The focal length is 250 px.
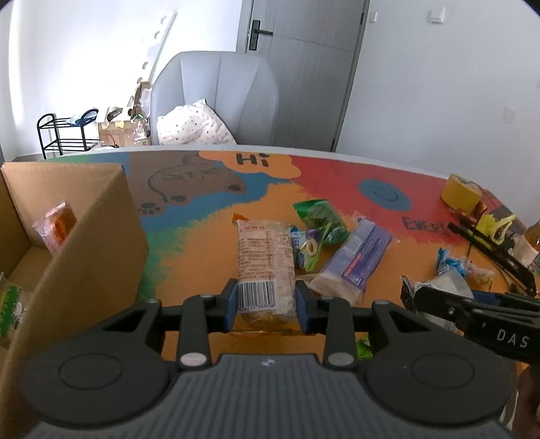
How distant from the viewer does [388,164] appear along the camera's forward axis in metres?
0.48

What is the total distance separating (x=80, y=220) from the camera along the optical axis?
0.319 ft

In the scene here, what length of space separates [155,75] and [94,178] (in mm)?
1770

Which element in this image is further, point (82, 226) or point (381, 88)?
point (381, 88)

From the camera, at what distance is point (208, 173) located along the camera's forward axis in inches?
13.46

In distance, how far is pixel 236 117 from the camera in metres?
0.88

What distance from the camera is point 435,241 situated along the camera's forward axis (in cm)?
29.2

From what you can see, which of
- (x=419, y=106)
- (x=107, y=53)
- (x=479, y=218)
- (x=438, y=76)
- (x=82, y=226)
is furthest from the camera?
(x=107, y=53)

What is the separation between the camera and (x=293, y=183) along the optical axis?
0.35 m

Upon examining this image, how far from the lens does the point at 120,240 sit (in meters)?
0.14

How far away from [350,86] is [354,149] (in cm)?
51.9

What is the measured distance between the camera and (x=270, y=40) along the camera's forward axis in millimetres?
1377

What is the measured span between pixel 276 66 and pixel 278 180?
1565mm

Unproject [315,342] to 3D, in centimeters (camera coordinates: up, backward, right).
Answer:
(-8.8, -17.3, 3.6)

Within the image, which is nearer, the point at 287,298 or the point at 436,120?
the point at 287,298

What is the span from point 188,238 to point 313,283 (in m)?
0.13

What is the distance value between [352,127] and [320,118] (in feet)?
0.88

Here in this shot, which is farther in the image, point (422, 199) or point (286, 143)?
point (286, 143)

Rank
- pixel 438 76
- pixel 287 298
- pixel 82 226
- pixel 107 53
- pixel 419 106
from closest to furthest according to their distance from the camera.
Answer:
pixel 82 226
pixel 287 298
pixel 438 76
pixel 419 106
pixel 107 53

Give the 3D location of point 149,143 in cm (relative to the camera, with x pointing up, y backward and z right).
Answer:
(55.4, -148.3, -78.8)

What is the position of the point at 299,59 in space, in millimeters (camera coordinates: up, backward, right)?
(1168, -1482, 225)

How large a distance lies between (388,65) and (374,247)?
145.6 centimetres

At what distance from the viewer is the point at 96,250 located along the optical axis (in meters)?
0.11
